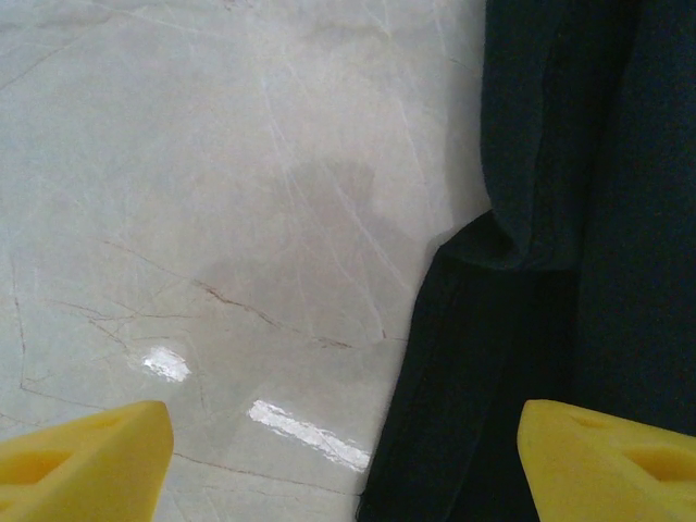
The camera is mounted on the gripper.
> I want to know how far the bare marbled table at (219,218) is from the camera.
0.122 meters
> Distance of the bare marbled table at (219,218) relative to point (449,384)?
0.086 meters
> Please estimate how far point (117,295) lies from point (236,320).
0.035 meters
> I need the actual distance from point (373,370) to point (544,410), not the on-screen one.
0.057 meters
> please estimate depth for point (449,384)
0.133 meters
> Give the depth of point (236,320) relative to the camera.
0.127 meters
